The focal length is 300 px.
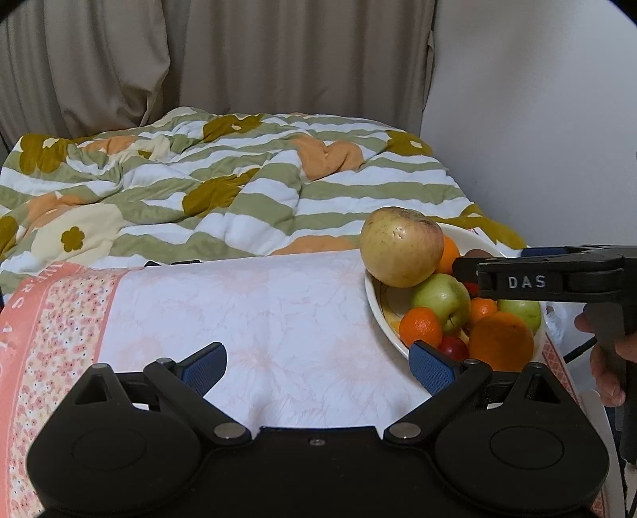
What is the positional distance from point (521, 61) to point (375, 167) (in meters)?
0.613

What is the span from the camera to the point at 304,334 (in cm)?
26.0

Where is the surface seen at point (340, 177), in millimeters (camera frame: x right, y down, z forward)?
(61, -277, 797)

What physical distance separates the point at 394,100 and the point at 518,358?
140.7 cm

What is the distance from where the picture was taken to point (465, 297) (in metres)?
0.238

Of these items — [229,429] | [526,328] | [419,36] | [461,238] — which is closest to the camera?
[229,429]

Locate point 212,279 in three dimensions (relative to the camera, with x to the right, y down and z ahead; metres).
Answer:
(-0.108, 0.003, 0.290)

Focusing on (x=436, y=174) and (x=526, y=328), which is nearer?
(x=526, y=328)

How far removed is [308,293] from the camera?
29.0 cm

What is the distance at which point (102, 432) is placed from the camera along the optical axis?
0.049 metres

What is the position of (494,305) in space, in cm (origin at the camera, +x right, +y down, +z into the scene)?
(16.7, 2.7, 24.7)

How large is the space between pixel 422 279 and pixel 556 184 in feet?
2.300

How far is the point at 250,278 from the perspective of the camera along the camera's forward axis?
0.976 feet

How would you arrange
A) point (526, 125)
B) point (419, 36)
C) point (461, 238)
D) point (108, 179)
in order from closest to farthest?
point (461, 238) → point (526, 125) → point (108, 179) → point (419, 36)

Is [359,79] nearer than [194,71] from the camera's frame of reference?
No

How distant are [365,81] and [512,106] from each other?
752 millimetres

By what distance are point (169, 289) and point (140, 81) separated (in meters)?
1.104

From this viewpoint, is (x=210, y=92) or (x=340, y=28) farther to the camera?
(x=210, y=92)

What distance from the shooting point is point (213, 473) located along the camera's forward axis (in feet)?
0.153

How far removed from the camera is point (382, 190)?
2.504 feet

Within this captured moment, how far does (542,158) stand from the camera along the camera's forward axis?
1.992 feet

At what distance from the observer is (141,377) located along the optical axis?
0.291 feet

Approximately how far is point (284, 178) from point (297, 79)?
2.460ft
